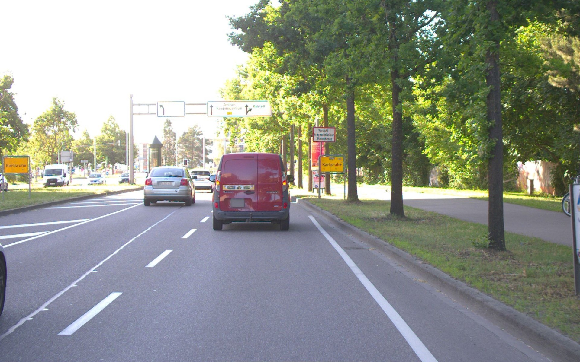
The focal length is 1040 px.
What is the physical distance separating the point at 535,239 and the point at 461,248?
2.28m

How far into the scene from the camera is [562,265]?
14.0 meters

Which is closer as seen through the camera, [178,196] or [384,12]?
[384,12]

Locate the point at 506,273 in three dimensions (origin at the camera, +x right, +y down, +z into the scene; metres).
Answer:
(2.70, 1.18, 12.79)

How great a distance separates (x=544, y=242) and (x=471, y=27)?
153 inches

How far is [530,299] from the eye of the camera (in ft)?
34.5

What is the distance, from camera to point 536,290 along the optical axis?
36.4ft

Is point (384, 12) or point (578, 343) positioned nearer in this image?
point (578, 343)

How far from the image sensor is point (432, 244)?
17121 millimetres

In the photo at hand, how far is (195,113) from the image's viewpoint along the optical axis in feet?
260

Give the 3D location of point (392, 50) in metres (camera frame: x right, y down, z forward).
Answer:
(2.45, -2.96, 24.33)

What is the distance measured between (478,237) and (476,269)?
5.89m

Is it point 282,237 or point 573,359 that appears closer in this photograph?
point 573,359

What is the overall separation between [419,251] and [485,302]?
16.9 feet

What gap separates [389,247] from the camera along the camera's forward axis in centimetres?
1763

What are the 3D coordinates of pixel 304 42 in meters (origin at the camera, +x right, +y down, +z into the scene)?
(0.57, -4.72, 36.50)

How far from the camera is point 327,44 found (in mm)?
32946

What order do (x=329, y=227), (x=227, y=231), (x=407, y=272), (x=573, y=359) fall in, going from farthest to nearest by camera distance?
(x=329, y=227) → (x=227, y=231) → (x=407, y=272) → (x=573, y=359)

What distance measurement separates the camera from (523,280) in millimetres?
12117

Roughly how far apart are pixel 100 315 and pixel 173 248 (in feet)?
25.4

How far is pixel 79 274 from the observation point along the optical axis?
45.4 feet

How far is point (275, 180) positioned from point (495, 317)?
12710 mm

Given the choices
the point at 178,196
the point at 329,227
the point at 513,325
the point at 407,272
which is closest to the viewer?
the point at 513,325
